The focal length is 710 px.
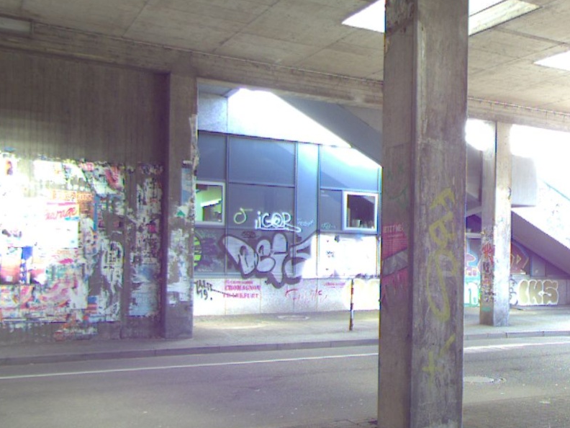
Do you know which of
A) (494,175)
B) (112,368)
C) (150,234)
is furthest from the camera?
(494,175)

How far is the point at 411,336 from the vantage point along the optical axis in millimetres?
5110

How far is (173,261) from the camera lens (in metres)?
12.8

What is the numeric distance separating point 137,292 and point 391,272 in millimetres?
8265

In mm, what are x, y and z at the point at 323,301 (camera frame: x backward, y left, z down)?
(-17795, -1000, 2108)

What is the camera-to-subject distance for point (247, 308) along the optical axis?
1693 centimetres

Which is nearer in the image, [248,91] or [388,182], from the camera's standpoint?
[388,182]

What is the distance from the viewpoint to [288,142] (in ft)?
57.7

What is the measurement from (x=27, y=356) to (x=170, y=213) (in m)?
3.24

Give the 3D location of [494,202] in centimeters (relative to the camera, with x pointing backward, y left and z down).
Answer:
(-1542, -468, -27)

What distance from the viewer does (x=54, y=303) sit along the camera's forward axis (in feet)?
40.3

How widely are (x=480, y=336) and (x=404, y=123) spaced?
8507 mm

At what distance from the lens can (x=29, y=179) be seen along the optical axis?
40.2 ft

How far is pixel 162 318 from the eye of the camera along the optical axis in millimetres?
12689

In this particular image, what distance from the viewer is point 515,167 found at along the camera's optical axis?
16.4m

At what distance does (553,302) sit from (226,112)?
10.3 metres

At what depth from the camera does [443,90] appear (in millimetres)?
5281

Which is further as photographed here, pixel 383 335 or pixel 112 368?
pixel 112 368

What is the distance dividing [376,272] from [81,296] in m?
8.08

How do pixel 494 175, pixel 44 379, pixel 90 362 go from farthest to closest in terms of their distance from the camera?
pixel 494 175
pixel 90 362
pixel 44 379

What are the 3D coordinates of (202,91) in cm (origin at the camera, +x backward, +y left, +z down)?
(-1686, 177, -266)

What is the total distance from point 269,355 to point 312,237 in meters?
7.37

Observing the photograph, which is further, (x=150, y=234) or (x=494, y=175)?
(x=494, y=175)
